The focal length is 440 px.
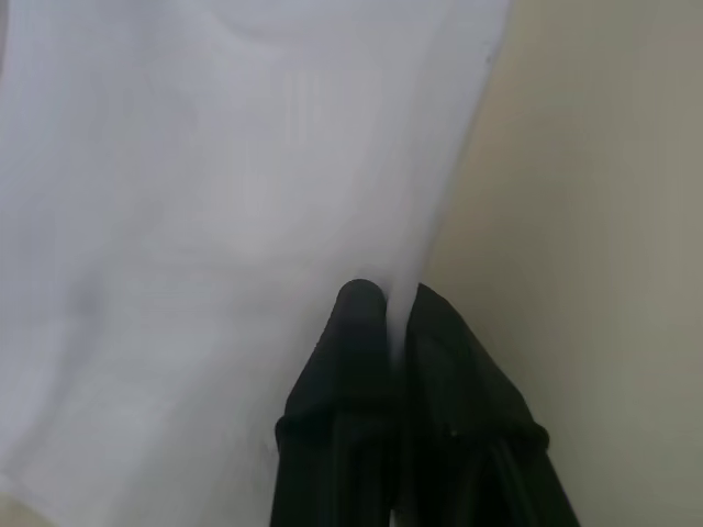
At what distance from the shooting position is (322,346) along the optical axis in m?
0.070

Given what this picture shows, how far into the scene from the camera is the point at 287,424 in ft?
0.207

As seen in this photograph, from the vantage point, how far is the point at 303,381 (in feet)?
0.219

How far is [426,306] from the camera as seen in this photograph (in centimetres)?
7.5

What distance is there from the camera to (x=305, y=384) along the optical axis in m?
0.066

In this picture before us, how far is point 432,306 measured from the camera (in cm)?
7.5

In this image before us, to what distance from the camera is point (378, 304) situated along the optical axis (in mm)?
77

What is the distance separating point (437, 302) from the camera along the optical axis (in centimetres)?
7.6

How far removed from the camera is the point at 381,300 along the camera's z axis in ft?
0.258
